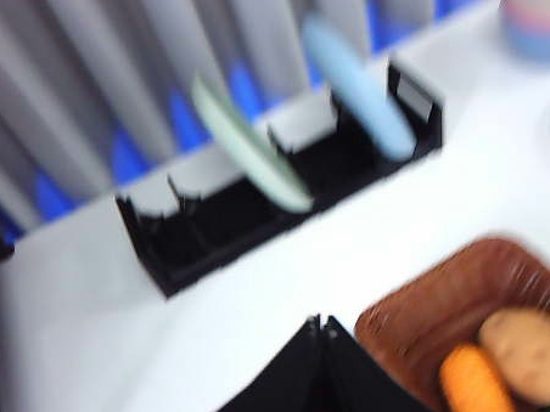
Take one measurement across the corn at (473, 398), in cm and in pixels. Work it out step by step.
Actual size ≈ 5.1 cm
Edges: (450, 409), (505, 384)
Apparent size = √((505 - 450)² + (409 - 384)²) = 60 px
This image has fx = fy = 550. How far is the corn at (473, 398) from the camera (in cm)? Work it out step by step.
Depth = focal length × actual size / apparent size = 550 × 5.1 / 60 = 46.8 cm
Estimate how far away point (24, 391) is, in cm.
61.9
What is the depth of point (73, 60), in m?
0.694
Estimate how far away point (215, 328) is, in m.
0.626
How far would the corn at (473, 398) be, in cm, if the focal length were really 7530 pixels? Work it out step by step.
Depth = focal length × actual size / apparent size = 7530 × 5.1 / 60 = 640.0 cm
